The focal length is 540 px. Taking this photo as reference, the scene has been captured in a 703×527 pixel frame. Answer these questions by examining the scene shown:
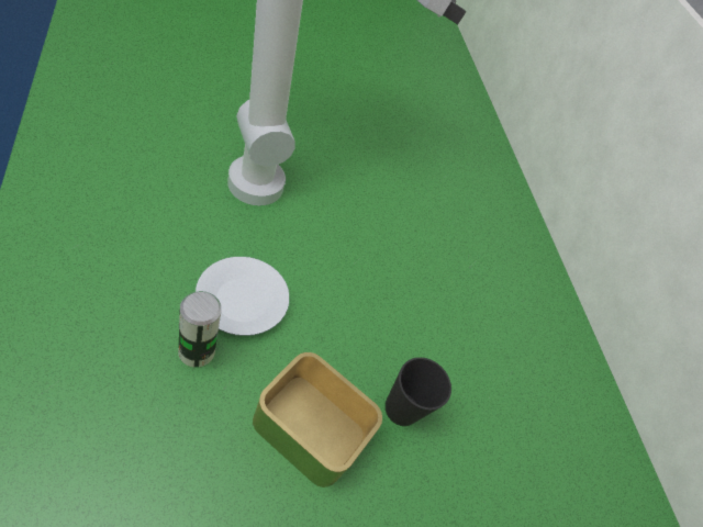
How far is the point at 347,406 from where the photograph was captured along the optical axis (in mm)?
803

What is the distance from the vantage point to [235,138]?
1.107 m

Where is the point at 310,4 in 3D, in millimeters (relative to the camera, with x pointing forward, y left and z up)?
(1492, 113, 712)

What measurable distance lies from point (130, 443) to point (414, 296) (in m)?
0.522

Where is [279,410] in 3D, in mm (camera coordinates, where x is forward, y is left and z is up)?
(796, 106, -215)

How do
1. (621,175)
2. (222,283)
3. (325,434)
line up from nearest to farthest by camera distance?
1. (325,434)
2. (222,283)
3. (621,175)

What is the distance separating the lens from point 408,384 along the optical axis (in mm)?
848

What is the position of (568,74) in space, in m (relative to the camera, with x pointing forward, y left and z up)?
(1.160, -0.464, 0.405)

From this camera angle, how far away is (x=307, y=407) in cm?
80.9

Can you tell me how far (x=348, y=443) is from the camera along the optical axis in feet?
2.608

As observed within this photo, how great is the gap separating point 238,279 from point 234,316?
0.072m

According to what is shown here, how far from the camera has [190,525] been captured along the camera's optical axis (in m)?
0.681

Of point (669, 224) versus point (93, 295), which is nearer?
point (93, 295)

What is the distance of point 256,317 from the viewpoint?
0.874 metres

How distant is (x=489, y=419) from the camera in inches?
34.77

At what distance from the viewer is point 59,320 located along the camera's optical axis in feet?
2.592

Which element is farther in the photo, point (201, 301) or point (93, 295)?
point (93, 295)

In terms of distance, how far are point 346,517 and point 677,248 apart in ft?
2.203

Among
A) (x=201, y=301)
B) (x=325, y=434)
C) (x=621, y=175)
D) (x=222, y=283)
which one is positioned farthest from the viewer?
(x=621, y=175)

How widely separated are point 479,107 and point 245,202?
734 millimetres

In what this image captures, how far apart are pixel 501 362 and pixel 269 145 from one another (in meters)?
0.550

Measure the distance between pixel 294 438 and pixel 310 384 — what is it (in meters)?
0.137
